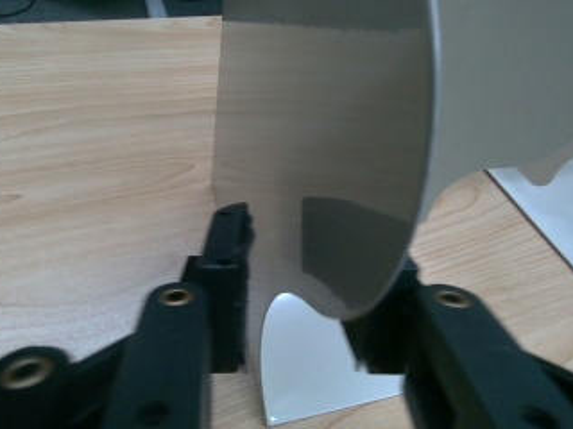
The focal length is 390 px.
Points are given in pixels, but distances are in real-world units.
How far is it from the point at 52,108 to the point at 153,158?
79 millimetres

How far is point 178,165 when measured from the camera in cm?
23.6

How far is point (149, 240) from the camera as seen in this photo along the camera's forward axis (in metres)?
0.202

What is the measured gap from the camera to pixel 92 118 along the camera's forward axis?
0.244 m

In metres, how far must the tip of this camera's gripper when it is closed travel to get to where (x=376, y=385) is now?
0.109

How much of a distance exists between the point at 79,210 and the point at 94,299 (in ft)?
0.179

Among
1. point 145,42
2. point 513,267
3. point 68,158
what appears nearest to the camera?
point 68,158

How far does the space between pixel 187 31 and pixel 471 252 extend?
0.278 meters

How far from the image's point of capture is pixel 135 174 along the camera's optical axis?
0.740 ft

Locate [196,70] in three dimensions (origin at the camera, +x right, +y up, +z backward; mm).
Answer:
(-70, 111, -295)

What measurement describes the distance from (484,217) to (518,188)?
0.046m

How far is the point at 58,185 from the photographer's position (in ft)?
0.687

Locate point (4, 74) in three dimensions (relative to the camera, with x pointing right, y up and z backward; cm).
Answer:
(-19.5, 9.7, -25.1)

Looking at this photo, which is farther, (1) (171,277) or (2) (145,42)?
(2) (145,42)

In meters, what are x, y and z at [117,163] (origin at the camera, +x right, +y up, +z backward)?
(-0.102, 0.031, -0.227)

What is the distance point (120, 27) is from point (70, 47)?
0.047m

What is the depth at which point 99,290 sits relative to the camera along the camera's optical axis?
180 millimetres

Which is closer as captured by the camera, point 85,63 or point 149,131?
point 149,131

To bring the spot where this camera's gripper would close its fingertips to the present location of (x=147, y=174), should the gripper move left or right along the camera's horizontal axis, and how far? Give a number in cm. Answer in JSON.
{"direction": "left", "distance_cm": 8.3}

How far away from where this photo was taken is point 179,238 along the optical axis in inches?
8.13

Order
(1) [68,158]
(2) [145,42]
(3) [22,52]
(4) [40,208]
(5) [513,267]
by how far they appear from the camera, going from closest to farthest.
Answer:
1. (4) [40,208]
2. (1) [68,158]
3. (5) [513,267]
4. (3) [22,52]
5. (2) [145,42]

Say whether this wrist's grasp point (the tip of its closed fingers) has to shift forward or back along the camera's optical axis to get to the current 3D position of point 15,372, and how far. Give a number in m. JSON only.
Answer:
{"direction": "back", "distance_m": 0.060}

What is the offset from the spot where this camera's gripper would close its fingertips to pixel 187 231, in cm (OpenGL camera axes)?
(-5.5, -0.2, -9.7)

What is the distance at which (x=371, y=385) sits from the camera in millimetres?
184

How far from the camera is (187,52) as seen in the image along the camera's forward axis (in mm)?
306

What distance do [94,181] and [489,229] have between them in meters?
0.246

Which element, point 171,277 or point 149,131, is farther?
point 149,131
